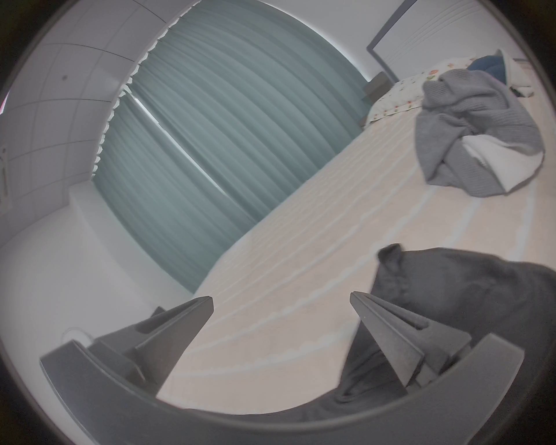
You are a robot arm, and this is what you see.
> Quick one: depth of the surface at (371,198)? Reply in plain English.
Somewhere near 289 millimeters.
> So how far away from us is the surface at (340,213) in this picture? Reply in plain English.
346 millimeters.
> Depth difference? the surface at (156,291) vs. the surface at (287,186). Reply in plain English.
Roughly 306 millimeters farther from the camera.
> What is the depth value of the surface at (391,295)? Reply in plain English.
Its depth is about 117 millimeters.
